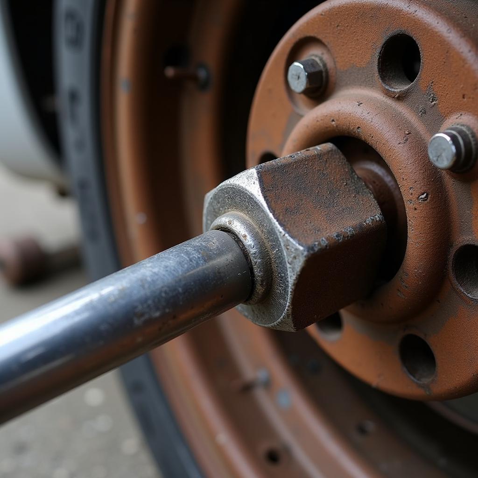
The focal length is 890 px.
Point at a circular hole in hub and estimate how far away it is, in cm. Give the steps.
Pixel: (399, 61)
Endpoints: (395, 88), (404, 33)
Span in the image = sqrt((404 - 395)^2 + (88 - 33)^2) = 56 px
Physical span: about 2.8 cm
Depth = focal length * physical span / span in the image = 890 * 2.8 / 56 = 44.5 cm
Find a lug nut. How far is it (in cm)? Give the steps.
Pixel: (307, 76)
Endpoints: (288, 83), (326, 68)
Span in the image = sqrt((326 - 288)^2 + (83 - 68)^2) = 41 px
Physical span: about 2.1 cm
Depth = focal length * physical span / span in the image = 890 * 2.1 / 41 = 45.6 cm
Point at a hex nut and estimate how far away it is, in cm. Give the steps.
Pixel: (303, 235)
Endpoints: (280, 158), (327, 315)
Span in the image = sqrt((327 - 280)^2 + (315 - 158)^2) = 164 px
Physical span: about 7.9 cm
Depth = focal length * physical span / span in the image = 890 * 7.9 / 164 = 42.9 cm
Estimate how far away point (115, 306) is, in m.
0.39
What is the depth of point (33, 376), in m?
0.37
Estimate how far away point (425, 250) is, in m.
0.43
